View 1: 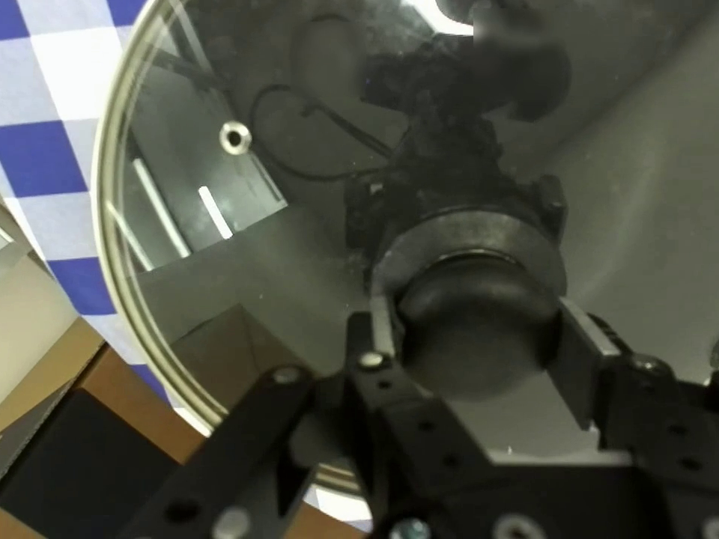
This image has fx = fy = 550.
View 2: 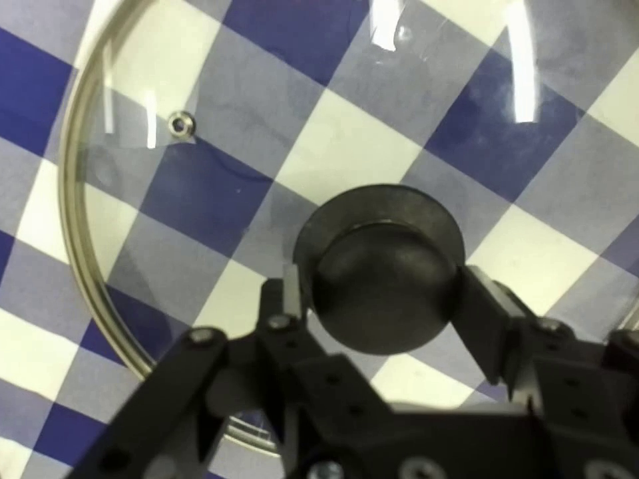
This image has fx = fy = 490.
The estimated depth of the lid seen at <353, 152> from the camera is nineteen centimetres.
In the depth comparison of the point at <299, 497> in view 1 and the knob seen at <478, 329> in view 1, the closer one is the point at <299, 497> in view 1.
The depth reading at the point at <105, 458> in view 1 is fifty-eight centimetres.
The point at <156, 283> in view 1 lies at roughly twenty-one centimetres from the camera.
